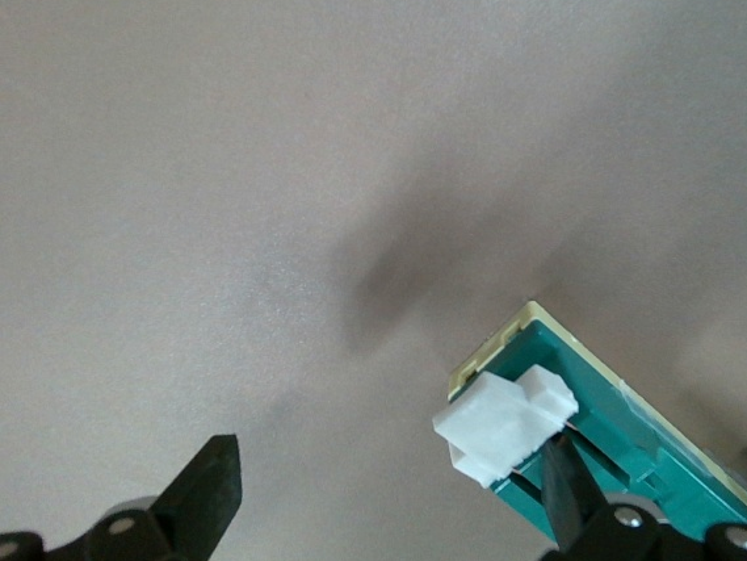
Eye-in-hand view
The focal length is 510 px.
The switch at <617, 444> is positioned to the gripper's right.
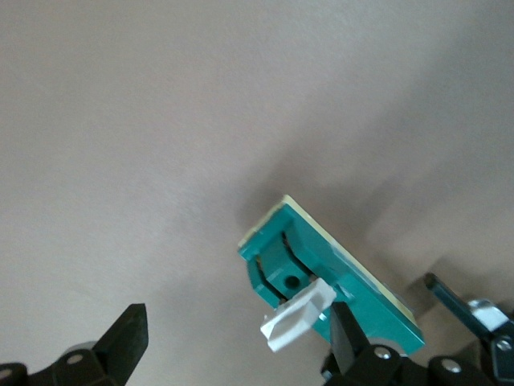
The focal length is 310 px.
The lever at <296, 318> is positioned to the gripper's right.
